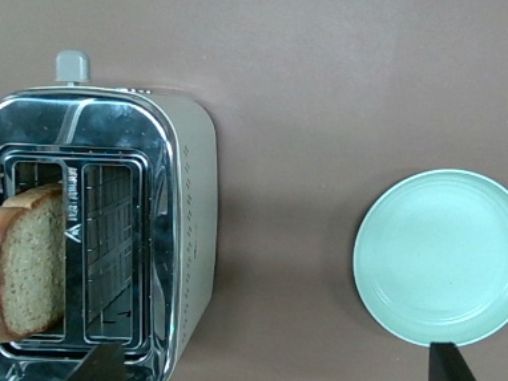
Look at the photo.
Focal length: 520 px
Question: lateral delta fingertips to the slice at x=19, y=242
Tell me briefly.
Answer: 7.7 inches left or so.

Question: lateral delta fingertips to the blue plate at x=444, y=246
Tell me briefly.
Answer: 6.2 inches right or so.

Question: How far forward is the blue plate at x=444, y=246, measured from the fingertips along where the gripper points? Tell me briefly.
Answer: About 15.7 inches, forward only.

Question: The slice at x=19, y=242 — depth? Tell me briefly.
Answer: 14.1 inches from the camera.

